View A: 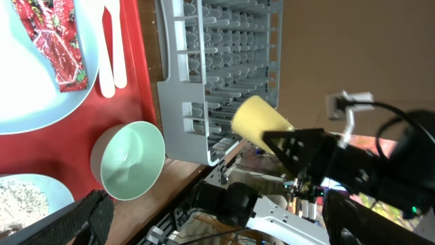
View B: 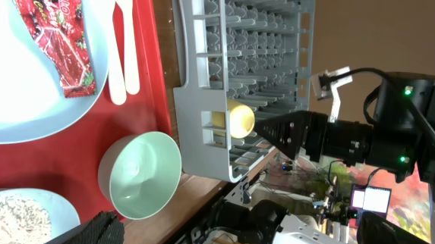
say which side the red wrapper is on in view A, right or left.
left
